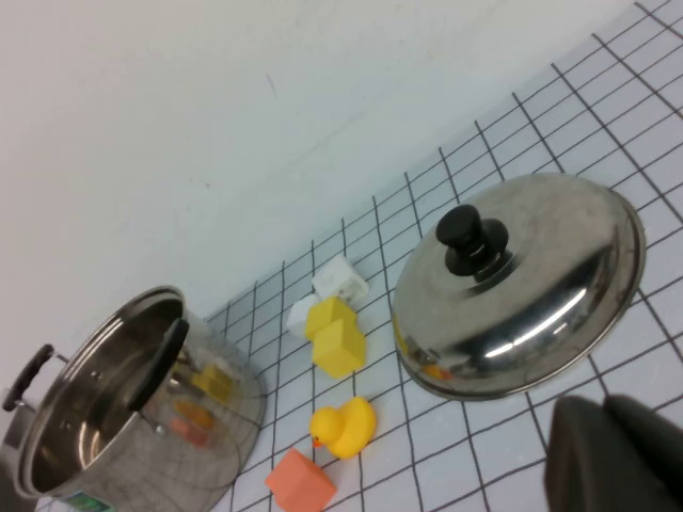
Query: Depth reading at point 18,139 (centimeters)? Digits only.
Result: 72.1
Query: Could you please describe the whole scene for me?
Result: Several objects are laid out on a white surface marked with a dark grid, seen at a tilt in front of a plain pale wall. There is a shiny metal pot with dark handles, a domed metal lid, a yellow toy duck, and a few white, yellow and orange blocks. Part of a dark, blurry shape shows at the lower right edge.
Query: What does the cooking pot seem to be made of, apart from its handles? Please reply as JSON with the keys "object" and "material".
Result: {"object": "cooking pot", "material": "metal"}
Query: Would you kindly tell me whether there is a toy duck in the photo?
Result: Yes, there is.
